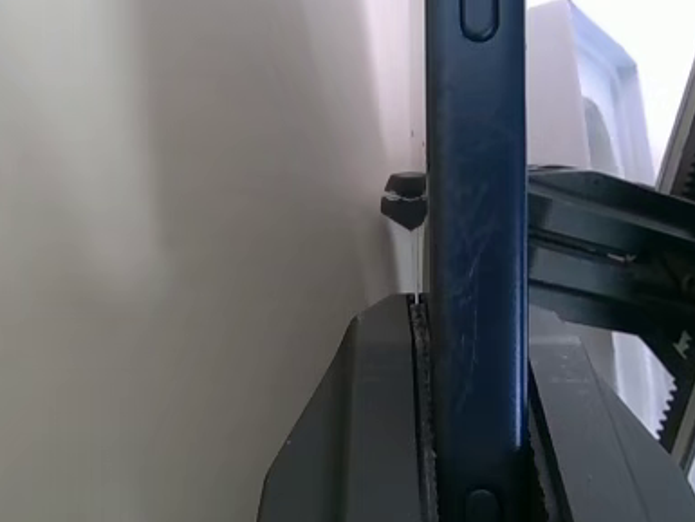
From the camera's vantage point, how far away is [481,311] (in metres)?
0.064

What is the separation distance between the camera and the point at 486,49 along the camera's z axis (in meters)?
0.067

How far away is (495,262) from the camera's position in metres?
0.065

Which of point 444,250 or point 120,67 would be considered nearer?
point 444,250

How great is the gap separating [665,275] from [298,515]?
107mm

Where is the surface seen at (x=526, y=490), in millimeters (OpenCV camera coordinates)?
(16, 21, 65)

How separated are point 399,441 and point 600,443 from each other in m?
0.019

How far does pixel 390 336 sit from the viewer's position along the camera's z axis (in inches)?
3.14

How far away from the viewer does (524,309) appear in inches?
2.56

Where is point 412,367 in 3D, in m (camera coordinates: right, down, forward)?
(0.007, 0.011, 0.076)

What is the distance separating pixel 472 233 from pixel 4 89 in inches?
2.62

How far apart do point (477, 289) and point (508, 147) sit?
0.014 m

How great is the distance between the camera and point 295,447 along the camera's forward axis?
6.9 cm

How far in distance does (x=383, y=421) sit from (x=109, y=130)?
6.3 cm

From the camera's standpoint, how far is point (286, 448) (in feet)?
0.227

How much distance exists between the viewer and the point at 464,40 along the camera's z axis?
6.7 cm

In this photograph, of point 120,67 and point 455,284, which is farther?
point 120,67

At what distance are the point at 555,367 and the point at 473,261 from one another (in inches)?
0.77

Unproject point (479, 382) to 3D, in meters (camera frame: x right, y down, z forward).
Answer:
(0.012, 0.011, 0.064)

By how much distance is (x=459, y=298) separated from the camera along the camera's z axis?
0.065 m
